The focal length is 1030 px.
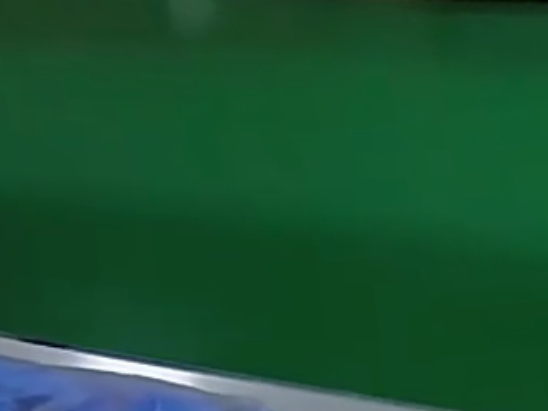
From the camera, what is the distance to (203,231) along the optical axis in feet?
4.08

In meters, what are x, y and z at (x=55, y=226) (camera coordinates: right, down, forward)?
(-0.254, 0.023, 1.259)

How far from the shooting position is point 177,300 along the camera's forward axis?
1.28m

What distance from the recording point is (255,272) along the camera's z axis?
4.154ft

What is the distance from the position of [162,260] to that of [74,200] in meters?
0.12

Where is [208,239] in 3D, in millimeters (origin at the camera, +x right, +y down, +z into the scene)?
(-76, 40, 1245)

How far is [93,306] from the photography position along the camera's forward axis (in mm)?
1269

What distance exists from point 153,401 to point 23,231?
2.859ft

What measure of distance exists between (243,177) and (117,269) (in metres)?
0.20

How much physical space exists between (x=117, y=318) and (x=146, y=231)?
114mm

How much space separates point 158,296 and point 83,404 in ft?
2.78

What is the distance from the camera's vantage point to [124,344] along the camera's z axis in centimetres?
129.2

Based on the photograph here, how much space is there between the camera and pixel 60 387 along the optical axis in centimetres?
43.8

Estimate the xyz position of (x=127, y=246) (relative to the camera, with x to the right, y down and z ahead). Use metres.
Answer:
(-0.171, 0.048, 1.262)

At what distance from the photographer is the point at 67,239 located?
1270 mm

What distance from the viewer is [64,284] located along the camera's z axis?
1.28 m

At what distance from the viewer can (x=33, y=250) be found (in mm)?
1273

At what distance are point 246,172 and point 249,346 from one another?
241 mm
